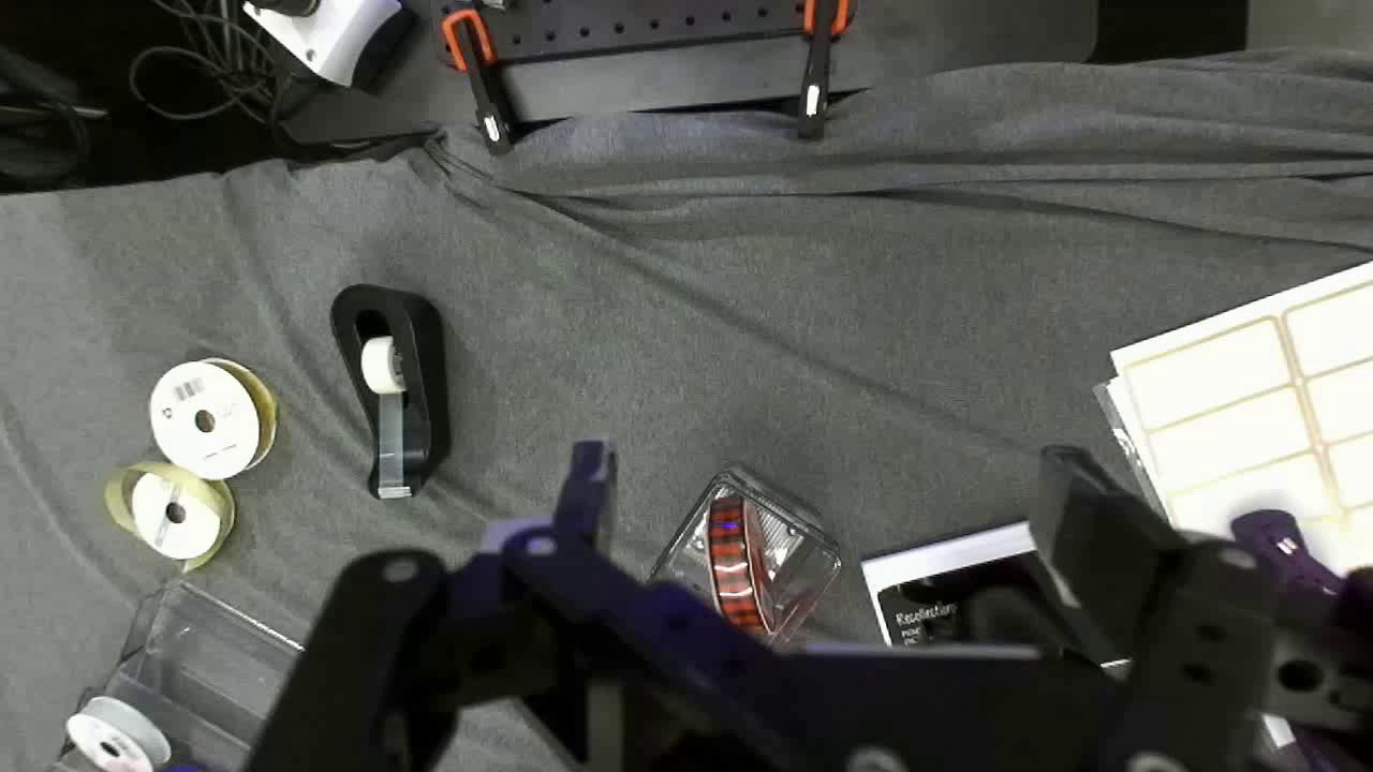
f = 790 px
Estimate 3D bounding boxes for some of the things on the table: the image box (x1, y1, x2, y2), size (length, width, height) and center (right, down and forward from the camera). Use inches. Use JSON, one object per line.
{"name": "black tape dispenser", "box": [330, 285, 449, 500], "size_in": [6.1, 2.5, 2.7], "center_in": [-8.6, 0.0, 24.0]}

